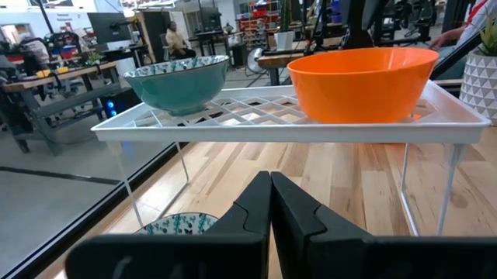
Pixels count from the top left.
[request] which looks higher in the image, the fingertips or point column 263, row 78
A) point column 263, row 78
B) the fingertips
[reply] A)
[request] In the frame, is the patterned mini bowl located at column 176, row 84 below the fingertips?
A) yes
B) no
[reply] B)
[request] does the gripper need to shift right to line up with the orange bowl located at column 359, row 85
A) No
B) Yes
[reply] B)
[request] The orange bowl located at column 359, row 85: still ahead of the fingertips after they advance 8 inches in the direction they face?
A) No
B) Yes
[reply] A)
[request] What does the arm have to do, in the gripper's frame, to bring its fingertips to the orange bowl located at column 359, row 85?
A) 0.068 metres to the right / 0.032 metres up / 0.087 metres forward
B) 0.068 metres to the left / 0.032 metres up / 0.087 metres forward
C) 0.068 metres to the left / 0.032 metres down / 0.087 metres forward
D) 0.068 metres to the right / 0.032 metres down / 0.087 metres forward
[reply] A)
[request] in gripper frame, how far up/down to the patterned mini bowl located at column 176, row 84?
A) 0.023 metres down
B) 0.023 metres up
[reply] B)
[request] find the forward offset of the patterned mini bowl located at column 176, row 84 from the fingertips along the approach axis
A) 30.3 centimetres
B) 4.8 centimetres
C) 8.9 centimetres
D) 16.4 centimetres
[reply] D)
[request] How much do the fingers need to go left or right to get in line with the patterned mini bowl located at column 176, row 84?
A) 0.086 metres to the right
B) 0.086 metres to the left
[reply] B)
